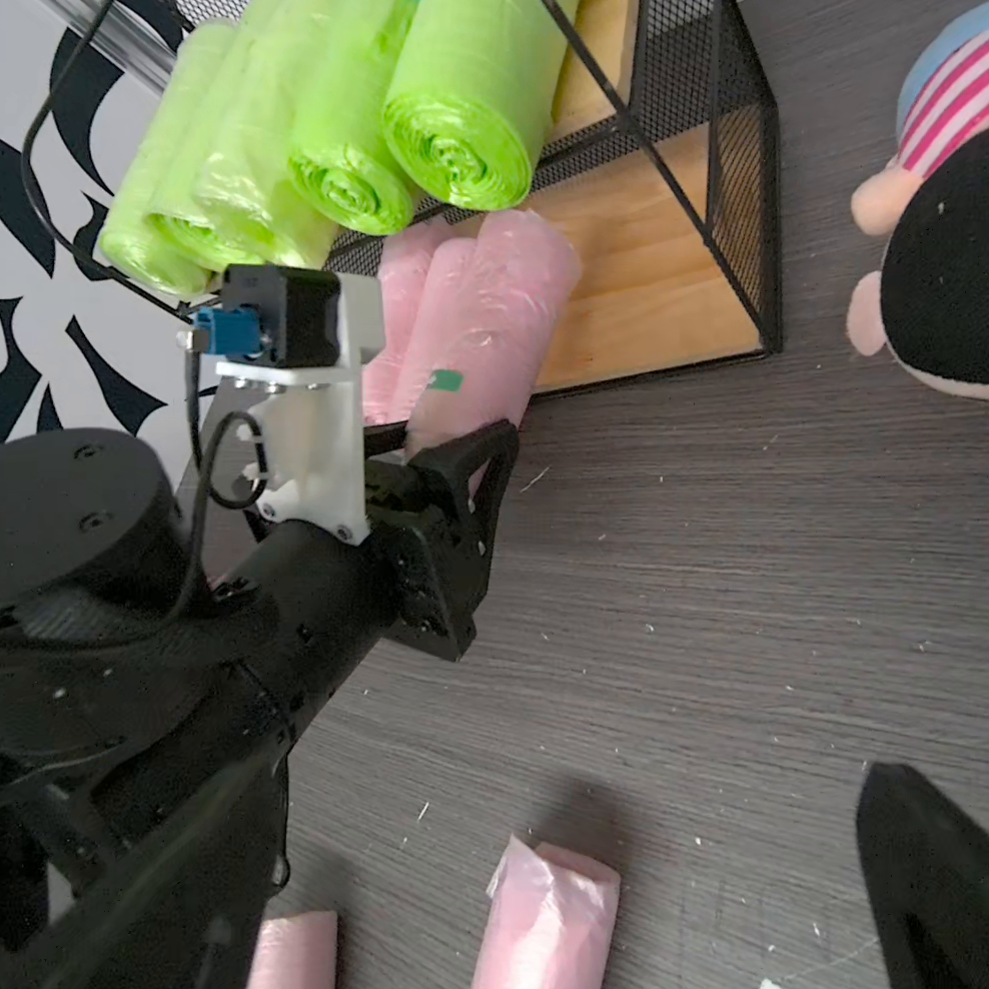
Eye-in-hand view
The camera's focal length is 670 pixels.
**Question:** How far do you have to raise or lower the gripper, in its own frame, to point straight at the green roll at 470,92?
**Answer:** Up 0.078m.

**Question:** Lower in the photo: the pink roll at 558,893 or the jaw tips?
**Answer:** The pink roll at 558,893.

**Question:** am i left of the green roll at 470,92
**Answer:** No.

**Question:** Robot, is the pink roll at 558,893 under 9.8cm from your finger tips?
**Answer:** No.

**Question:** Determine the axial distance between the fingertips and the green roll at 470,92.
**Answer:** About 0.151m.

